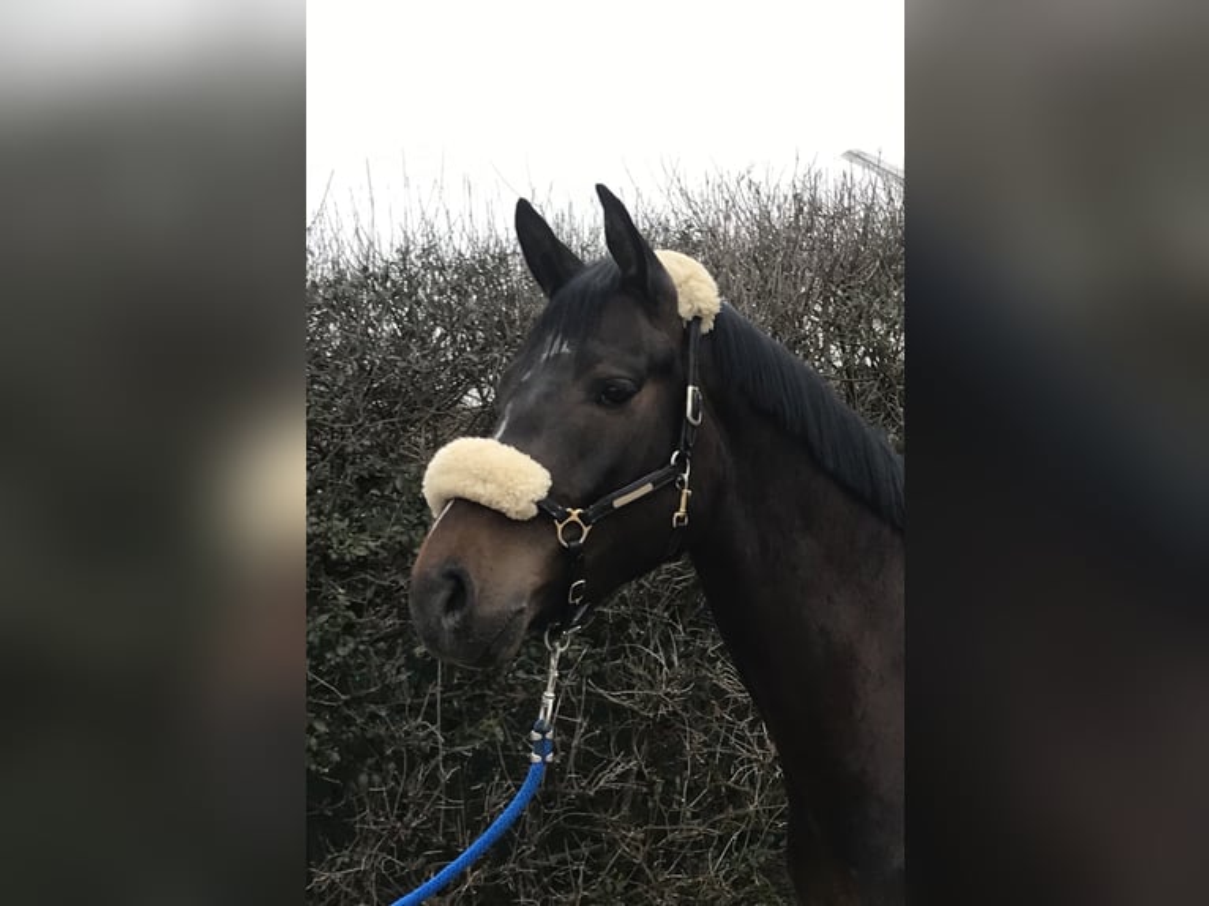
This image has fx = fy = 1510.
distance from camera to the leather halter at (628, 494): 200.9 centimetres
